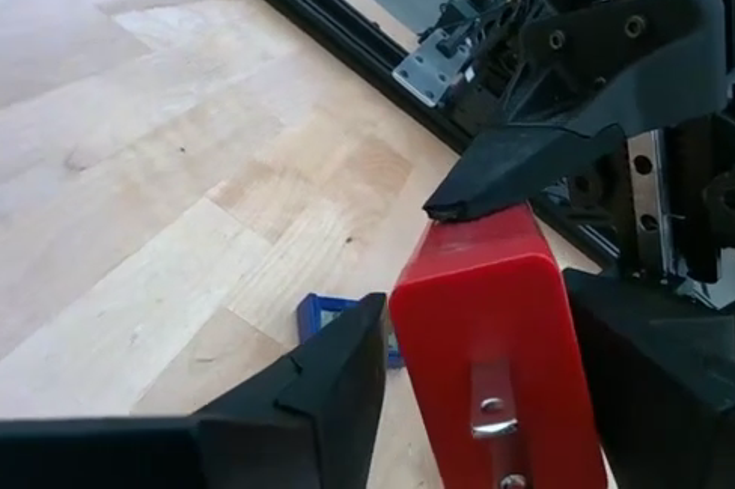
From the tips of the fingers, how far is it to the red block at pixel 479,301? Answer in m. Roughly is fine.
Around 0.03 m
